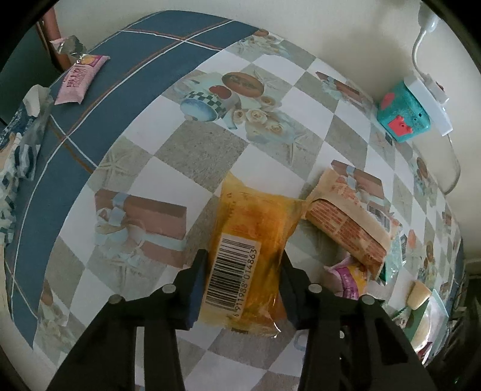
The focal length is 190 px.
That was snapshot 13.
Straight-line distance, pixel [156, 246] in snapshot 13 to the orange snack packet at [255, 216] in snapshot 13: 0.085 m.
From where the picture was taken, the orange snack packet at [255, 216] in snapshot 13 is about 0.113 m away.
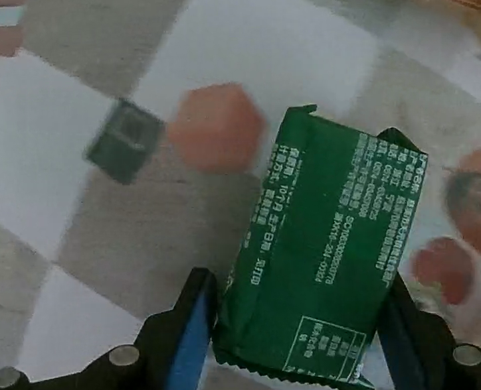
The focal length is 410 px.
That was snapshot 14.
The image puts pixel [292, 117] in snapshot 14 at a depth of 0.101 m.
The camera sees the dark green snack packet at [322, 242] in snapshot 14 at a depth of 0.101 m.
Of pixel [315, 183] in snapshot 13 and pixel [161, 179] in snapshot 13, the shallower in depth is pixel [161, 179] in snapshot 13.
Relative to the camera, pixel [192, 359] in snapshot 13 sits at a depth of 0.121 m.
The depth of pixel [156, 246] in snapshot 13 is 0.137 m.
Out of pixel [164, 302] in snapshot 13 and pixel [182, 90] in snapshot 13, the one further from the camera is pixel [182, 90] in snapshot 13.
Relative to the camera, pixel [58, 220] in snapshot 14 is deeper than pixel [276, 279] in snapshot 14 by 0.033 m.
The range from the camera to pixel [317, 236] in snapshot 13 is 0.164 m.
